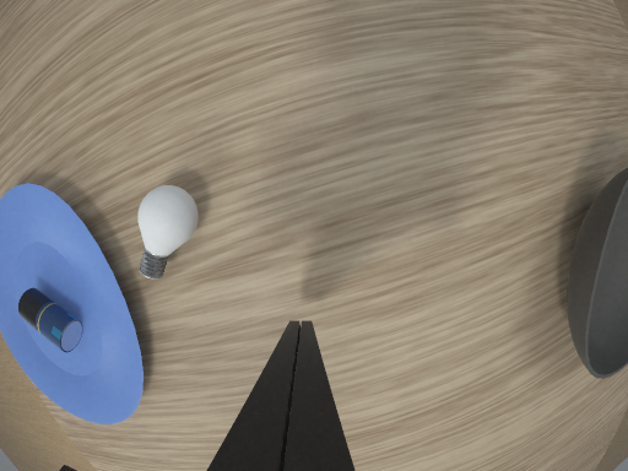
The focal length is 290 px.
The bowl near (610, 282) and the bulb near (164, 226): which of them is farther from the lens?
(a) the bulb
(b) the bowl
b
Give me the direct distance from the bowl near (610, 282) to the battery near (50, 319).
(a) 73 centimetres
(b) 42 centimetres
b
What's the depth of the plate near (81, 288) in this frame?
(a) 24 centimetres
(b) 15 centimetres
b
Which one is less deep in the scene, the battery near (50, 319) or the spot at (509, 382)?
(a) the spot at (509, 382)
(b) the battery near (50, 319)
b
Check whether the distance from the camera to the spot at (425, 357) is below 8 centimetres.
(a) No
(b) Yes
a
